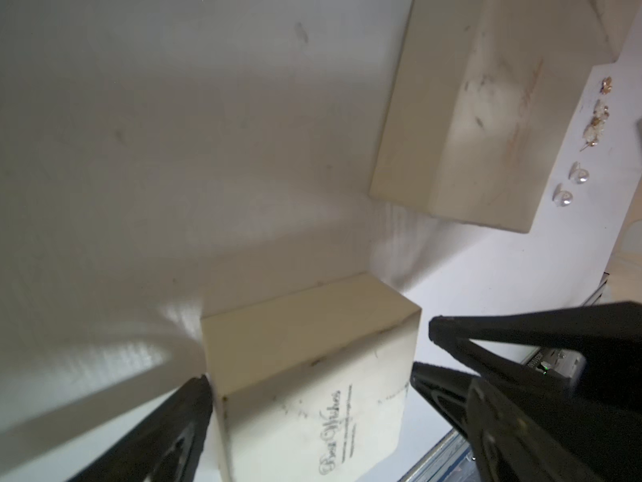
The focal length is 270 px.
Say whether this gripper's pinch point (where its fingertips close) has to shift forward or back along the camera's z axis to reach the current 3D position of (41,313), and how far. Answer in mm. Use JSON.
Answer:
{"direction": "back", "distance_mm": 20}

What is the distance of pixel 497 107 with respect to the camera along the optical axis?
0.094 m

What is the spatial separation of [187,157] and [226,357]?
56mm

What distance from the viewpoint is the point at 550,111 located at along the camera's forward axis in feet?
0.371

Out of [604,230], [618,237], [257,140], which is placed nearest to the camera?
[257,140]

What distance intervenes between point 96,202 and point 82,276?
20 millimetres

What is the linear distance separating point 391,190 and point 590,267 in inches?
18.62

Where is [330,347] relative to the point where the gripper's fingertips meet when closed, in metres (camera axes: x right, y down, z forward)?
(-0.003, -0.018, -0.008)

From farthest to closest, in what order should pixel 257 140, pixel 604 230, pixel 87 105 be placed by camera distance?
pixel 604 230
pixel 257 140
pixel 87 105

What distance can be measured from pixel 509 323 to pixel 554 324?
16 millimetres

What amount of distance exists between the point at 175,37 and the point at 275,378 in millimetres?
89

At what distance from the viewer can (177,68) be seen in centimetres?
7.2

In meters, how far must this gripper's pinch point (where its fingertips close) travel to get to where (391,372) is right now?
0.025

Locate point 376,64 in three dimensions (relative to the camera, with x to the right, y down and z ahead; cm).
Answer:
(2.1, -6.2, 10.0)

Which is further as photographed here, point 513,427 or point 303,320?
point 303,320

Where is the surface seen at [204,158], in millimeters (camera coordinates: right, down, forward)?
(-34, -23, 81)

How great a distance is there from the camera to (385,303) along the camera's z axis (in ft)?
0.354

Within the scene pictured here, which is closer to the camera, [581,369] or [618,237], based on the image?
[581,369]

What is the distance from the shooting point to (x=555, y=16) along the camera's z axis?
94mm

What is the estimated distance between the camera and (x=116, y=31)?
0.065 meters

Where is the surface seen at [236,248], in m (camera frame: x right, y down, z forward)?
(-0.029, 0.002, 0.095)

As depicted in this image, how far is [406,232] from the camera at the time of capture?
13.8 cm

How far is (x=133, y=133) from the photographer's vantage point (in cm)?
7.2

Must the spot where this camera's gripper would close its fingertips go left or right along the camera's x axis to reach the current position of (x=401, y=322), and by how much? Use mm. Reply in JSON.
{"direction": "right", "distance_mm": 24}

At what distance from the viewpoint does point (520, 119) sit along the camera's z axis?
104mm

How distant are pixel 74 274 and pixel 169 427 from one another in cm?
4.6

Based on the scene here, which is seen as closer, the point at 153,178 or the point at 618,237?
the point at 153,178
